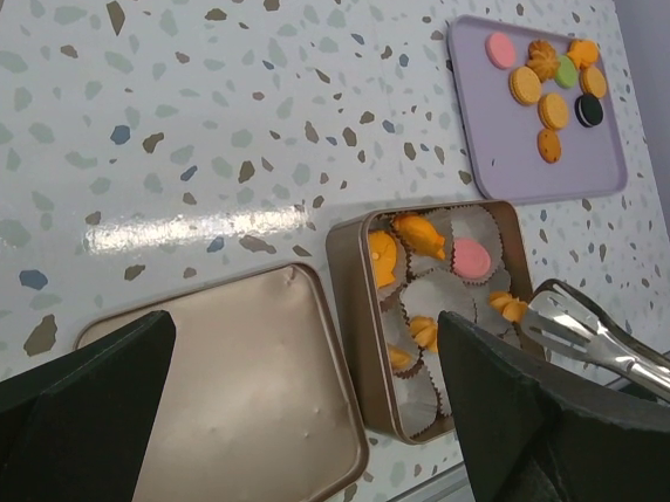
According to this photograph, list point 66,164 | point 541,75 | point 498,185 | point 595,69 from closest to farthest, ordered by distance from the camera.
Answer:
1. point 66,164
2. point 498,185
3. point 541,75
4. point 595,69

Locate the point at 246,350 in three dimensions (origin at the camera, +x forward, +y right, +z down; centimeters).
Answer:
(34.6, -6.7, 7.5)

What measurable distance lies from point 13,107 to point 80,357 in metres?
0.271

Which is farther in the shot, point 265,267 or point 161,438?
point 265,267

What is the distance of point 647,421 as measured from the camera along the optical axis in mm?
62

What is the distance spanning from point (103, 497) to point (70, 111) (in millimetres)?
286

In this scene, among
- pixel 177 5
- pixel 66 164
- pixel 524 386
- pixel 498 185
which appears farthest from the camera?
pixel 498 185

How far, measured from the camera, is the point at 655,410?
71 mm

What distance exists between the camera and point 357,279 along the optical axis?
358mm

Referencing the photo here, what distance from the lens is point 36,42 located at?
0.986 feet

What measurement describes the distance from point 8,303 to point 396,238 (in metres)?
0.289

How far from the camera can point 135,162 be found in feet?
1.061

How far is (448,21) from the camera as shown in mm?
515

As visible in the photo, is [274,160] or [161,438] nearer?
[161,438]

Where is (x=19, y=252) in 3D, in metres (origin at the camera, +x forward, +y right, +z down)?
(0.281, -0.198, 0.001)

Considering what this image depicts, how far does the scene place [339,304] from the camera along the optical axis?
1.268 feet

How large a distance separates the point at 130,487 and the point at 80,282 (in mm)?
219

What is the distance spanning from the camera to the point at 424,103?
47.7 centimetres

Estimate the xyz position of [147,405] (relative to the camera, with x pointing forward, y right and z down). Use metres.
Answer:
(0.124, -0.051, 0.042)

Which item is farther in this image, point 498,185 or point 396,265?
point 498,185

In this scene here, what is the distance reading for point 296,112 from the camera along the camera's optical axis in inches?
15.64

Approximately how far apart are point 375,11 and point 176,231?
30.7 cm

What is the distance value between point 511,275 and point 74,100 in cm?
40.6
